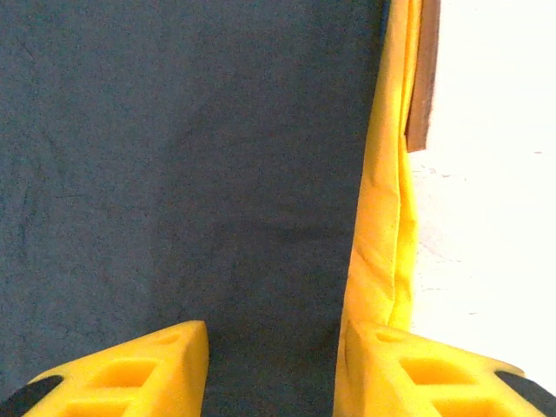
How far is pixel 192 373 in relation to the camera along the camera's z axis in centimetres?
7.8

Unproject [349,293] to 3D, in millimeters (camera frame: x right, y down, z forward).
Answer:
(21, 23, 95)

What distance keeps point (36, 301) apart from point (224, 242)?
6.3cm

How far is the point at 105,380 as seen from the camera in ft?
0.222

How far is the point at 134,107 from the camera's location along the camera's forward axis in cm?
10.2

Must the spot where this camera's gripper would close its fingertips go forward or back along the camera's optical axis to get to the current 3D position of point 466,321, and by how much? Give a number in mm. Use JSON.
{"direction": "forward", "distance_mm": 25}

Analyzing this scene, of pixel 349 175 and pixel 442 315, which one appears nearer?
pixel 349 175

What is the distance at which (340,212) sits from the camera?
9.6 centimetres

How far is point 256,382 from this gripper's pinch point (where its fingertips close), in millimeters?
22

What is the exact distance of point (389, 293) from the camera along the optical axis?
0.090 meters

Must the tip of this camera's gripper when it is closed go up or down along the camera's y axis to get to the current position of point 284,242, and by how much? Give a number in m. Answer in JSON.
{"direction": "up", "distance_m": 0.025}

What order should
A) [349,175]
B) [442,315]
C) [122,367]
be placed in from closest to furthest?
1. [122,367]
2. [349,175]
3. [442,315]

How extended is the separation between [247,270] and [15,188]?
0.076 m

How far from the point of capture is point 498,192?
11.3cm

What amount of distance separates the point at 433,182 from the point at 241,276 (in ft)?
0.235

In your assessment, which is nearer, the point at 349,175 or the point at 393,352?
the point at 393,352

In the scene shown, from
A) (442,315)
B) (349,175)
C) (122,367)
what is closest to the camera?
(122,367)

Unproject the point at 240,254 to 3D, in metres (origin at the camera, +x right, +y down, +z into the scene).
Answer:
(-0.010, 0.014, 0.102)

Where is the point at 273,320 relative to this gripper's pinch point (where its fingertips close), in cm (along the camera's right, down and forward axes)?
(-0.1, -0.3, 0.8)

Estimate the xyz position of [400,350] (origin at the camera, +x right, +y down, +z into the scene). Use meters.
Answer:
(0.027, 0.030, 0.072)

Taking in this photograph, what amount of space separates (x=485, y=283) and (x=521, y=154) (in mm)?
45

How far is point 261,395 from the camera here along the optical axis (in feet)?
0.339

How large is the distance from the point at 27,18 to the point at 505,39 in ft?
0.487

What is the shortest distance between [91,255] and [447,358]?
10.0 centimetres

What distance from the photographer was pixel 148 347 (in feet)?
0.244

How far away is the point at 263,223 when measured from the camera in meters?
0.100
